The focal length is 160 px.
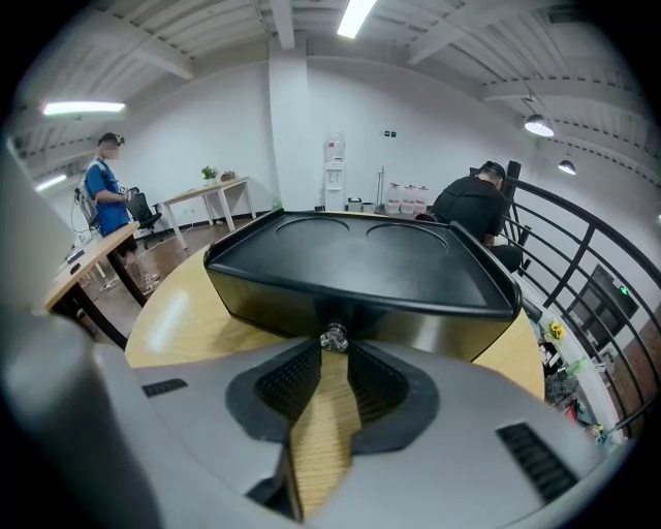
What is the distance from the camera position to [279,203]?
2.586m

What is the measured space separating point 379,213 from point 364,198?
14.83 inches

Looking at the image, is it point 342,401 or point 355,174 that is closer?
point 342,401

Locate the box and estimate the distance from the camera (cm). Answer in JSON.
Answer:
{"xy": [363, 258], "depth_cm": 11.5}

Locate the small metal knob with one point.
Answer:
(333, 337)

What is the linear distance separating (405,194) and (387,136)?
3.383 feet

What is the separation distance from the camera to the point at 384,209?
8.789ft

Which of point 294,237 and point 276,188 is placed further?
point 276,188

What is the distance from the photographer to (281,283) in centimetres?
10.4

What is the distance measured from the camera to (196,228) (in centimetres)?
241.9

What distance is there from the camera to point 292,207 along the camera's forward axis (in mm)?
2489

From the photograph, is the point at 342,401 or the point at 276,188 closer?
the point at 342,401

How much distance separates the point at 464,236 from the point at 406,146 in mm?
3039

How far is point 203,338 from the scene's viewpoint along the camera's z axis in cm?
12.4

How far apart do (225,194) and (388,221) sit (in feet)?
10.121

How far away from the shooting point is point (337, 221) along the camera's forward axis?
156 mm

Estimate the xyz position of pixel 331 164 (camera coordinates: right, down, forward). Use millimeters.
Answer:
(-2, -1436, 2086)

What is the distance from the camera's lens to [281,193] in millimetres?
2334

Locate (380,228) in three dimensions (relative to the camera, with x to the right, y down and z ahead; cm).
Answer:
(4.7, -3.2, 14.4)
